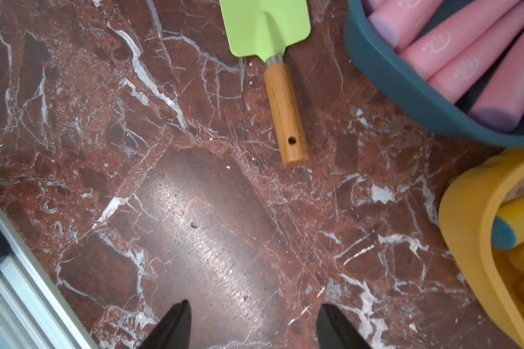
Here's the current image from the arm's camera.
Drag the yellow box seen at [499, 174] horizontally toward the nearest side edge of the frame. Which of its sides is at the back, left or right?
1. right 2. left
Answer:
2. left
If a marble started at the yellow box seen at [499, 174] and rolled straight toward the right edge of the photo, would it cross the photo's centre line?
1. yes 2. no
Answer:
2. no
